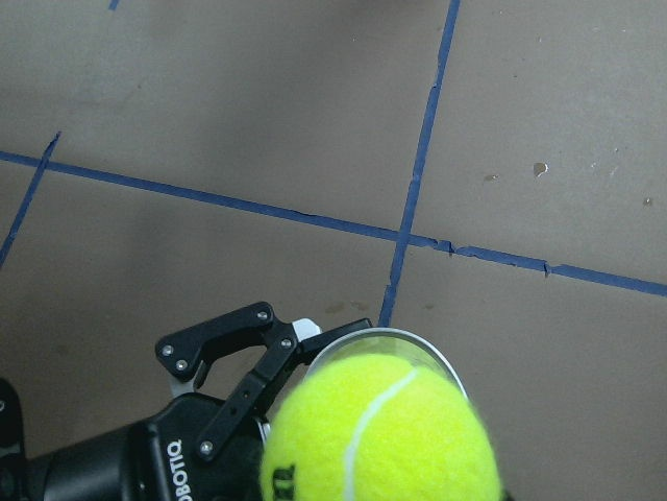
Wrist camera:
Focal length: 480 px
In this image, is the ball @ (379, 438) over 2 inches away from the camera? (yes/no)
Yes
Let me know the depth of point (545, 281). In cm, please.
Approximately 41.8 centimetres
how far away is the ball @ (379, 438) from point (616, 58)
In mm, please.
Approximately 488 millimetres
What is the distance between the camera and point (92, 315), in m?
Approximately 0.469 metres
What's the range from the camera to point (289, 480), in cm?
Approximately 13.2 centimetres
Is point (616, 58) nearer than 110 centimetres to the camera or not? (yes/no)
Yes
